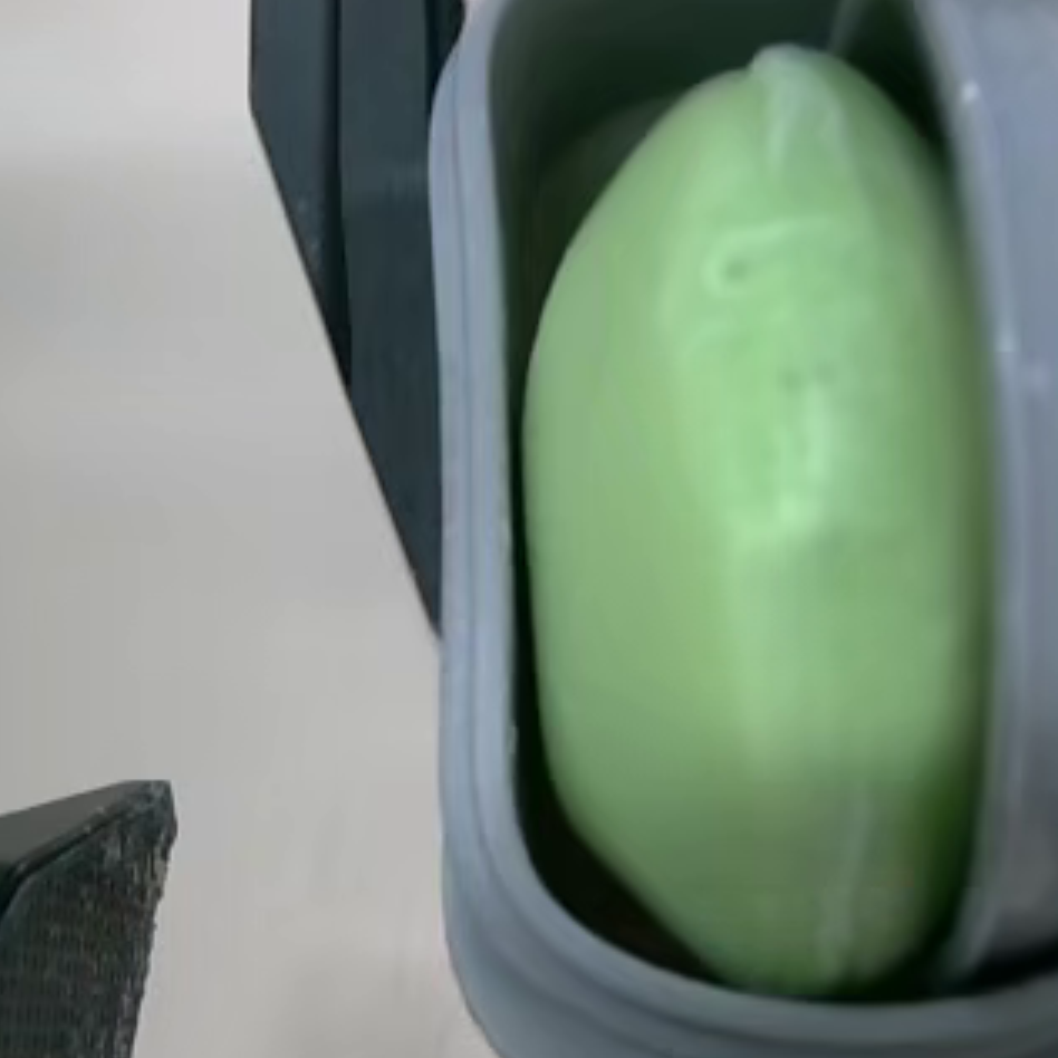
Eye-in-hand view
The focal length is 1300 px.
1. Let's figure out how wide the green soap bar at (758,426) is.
2.2 centimetres
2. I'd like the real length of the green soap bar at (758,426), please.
4.4 centimetres
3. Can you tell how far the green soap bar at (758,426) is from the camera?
5.6 centimetres
